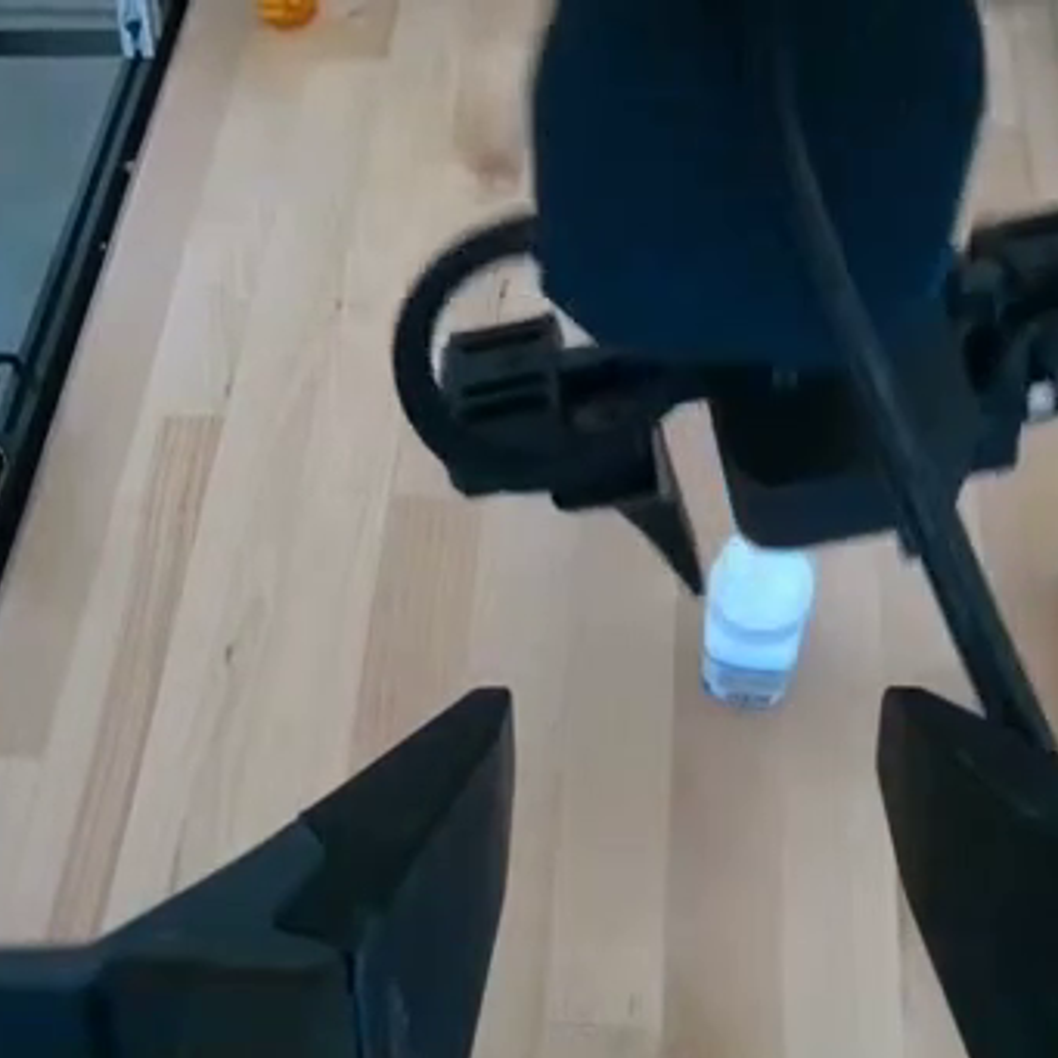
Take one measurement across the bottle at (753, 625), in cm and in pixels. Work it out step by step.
True size ≈ 3.7 cm
Endpoints: (707, 614), (803, 638)
Size in the image = sqrt((803 - 707)^2 + (638 - 614)^2) = 99 px
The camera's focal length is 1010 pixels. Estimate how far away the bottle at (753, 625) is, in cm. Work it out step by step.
Depth = focal length * true size / size in the image = 1010 * 3.7 / 99 = 37.7 cm
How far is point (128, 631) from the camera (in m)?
0.477
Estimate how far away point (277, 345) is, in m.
0.540
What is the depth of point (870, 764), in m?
0.430
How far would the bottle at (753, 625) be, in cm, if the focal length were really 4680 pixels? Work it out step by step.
Depth = focal length * true size / size in the image = 4680 * 3.7 / 99 = 174.9 cm
